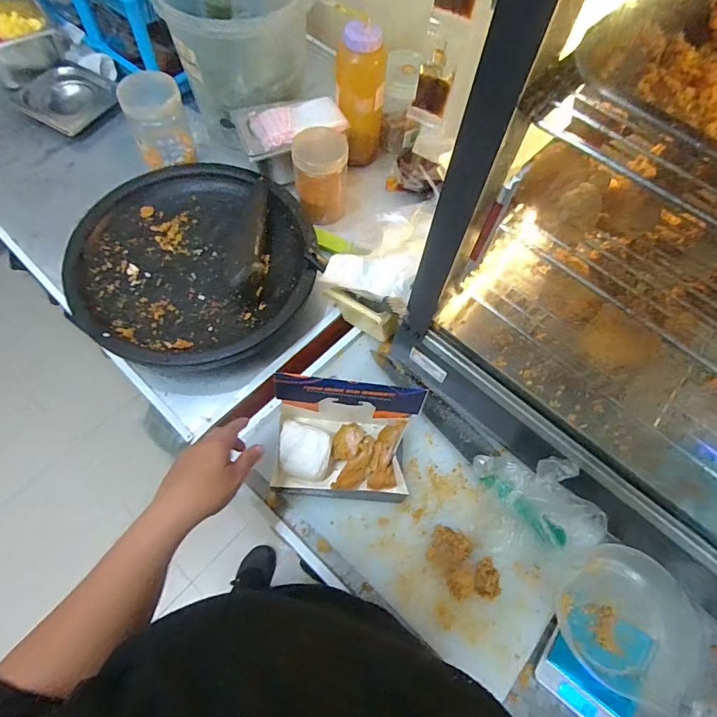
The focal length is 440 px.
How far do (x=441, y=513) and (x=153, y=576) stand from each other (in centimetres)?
36.8

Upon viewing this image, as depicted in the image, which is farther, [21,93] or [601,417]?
[21,93]

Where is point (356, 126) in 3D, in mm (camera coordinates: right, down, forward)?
(-5, -408, 800)

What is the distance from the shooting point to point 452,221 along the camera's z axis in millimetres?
423

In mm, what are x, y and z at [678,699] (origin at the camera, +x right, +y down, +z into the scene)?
(368, 394, 499)

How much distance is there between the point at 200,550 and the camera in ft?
4.110

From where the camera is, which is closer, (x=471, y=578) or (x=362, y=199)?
(x=471, y=578)

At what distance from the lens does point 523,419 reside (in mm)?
571

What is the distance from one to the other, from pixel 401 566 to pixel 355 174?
700mm

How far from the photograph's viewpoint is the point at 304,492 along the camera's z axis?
57.4 centimetres

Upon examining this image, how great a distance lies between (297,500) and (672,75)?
0.567 meters

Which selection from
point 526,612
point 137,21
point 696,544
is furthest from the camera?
point 137,21

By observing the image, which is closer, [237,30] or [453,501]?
[453,501]

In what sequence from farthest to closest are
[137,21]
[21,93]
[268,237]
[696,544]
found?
[21,93], [137,21], [268,237], [696,544]

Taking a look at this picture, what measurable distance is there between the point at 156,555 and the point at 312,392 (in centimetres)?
22.9

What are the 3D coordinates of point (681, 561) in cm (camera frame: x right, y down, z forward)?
(42.2, 26.8, 57.7)

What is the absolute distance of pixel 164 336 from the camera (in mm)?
634

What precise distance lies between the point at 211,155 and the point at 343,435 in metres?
0.635

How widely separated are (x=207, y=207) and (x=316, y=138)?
8.32 inches

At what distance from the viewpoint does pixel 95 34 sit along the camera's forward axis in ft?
2.936

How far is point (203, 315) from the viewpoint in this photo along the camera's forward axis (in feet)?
2.172

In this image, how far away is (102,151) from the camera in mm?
853

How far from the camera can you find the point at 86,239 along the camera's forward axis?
0.676 metres
